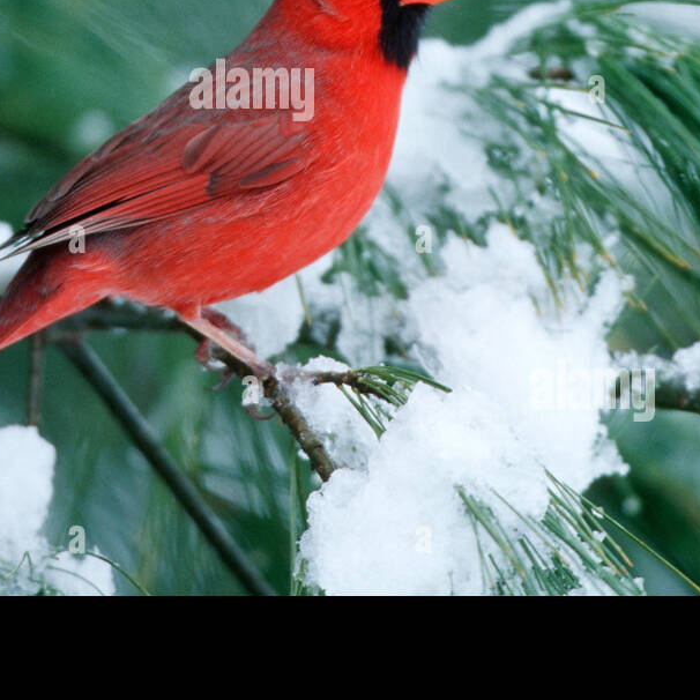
the thin twig at x=165, y=463 breadth: 5 mm
distance between the bird at x=221, y=155 and the thin twig at x=165, y=463: 83 mm
the thin twig at x=165, y=463 depth estimate: 388 mm
